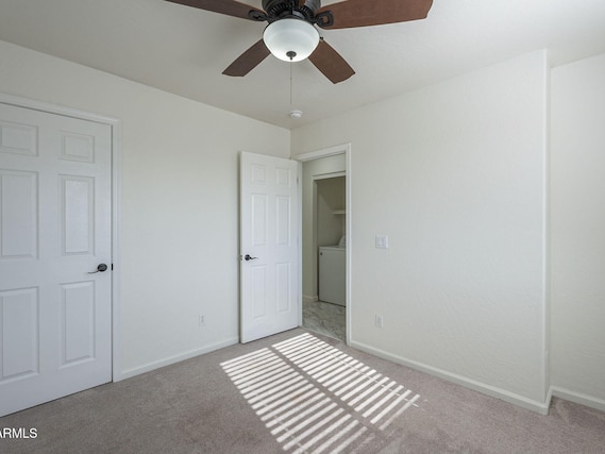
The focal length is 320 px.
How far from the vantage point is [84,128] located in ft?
7.96

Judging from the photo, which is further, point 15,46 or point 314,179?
point 314,179

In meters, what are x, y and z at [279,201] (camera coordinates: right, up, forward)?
(-0.27, 0.30, 3.69)

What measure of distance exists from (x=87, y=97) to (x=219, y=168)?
3.99 ft

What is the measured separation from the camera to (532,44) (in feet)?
6.83

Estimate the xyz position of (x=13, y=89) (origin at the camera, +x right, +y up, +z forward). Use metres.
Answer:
(-1.96, 0.93, 2.14)

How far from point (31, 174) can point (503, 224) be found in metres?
3.38

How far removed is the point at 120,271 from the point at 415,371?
8.63 feet

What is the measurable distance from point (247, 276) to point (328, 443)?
6.07 ft

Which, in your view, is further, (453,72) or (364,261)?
(364,261)

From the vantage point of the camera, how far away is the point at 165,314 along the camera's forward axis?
113 inches

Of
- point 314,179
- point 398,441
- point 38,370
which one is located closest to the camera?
point 398,441

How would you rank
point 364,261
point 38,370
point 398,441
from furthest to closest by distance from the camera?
point 364,261, point 38,370, point 398,441

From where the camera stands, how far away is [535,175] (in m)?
2.20

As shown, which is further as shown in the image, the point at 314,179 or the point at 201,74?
the point at 314,179

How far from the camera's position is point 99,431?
1952mm

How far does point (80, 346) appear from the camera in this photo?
2.41m

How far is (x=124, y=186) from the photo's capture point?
263 centimetres

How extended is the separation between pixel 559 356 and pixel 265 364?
7.63 ft

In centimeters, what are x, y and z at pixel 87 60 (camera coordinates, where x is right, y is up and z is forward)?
(-157, 122, 232)

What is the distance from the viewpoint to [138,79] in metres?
2.62

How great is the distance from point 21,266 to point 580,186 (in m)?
3.95

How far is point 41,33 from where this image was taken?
6.55ft
